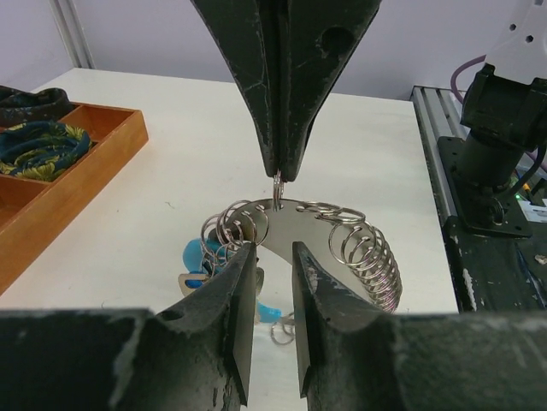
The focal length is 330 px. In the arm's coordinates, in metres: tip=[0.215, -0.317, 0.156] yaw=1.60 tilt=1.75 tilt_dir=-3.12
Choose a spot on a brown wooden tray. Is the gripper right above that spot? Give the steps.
Brown wooden tray: pixel (37, 209)
Spot straight below the gripper: (273, 248)
Error right in the picture ≈ -0.230 m
Error up in the picture ≈ 0.139 m
Picture right, in the arm's axes = (cos(yaw), sin(yaw)) = (cos(1.60), sin(1.60)) = (-0.029, 1.000)
Picture up, in the arm's axes = (-sin(yaw), cos(yaw)) = (-1.000, -0.029)
Move = error right × picture right + error up × picture up = -0.230 × (-0.029, 1.000) + 0.139 × (-1.000, -0.029) = (-0.132, -0.234) m
Goal = tip + move = (0.215, -0.317) + (-0.132, -0.234) = (0.083, -0.551) m
Distance to move = √((-0.132)² + (-0.234)²) = 0.269 m
Lined up (within 0.02 m)? 0.269 ≥ 0.02, so no
